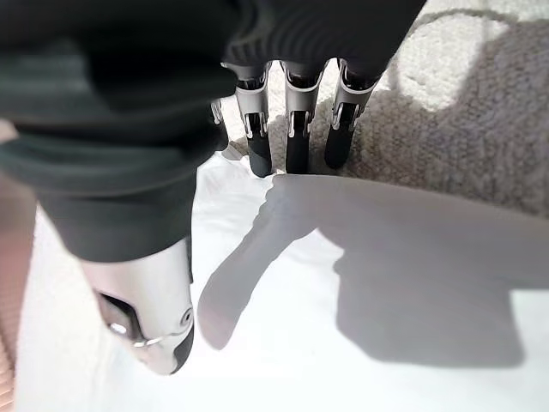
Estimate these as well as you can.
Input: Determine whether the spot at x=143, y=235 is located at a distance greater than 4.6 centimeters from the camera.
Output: yes
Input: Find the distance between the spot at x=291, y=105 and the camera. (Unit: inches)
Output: I'd say 5.6 inches.
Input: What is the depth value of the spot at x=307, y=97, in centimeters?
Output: Roughly 13.6 centimeters.
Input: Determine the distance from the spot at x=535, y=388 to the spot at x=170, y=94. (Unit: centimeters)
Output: My estimate is 16.0 centimeters.
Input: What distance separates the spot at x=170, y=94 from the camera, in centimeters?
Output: Roughly 4.7 centimeters from the viewpoint.
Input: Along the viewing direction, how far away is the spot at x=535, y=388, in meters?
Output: Around 0.102 meters.
